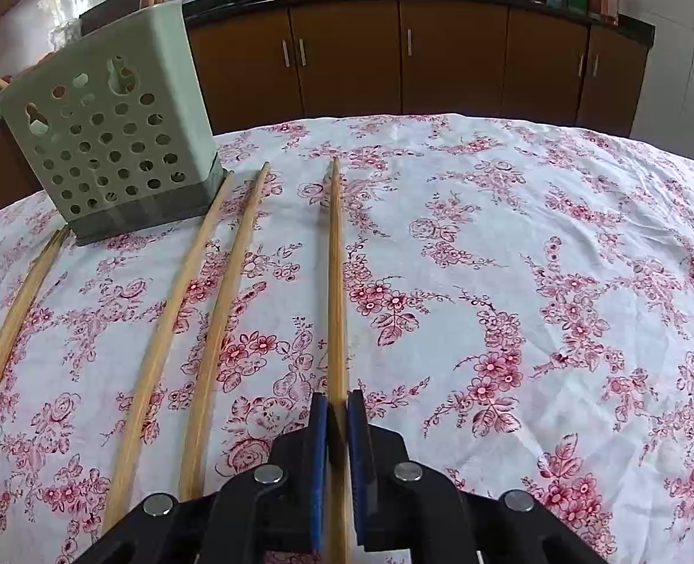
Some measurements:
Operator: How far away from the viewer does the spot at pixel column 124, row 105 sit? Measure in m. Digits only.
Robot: 0.159
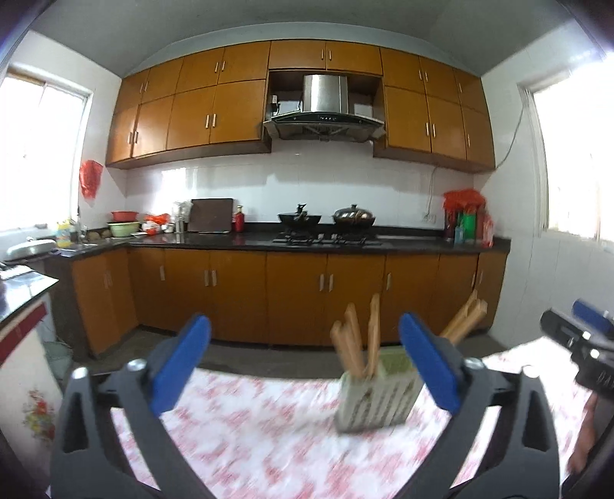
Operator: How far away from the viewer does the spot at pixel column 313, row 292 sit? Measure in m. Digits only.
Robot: 1.479
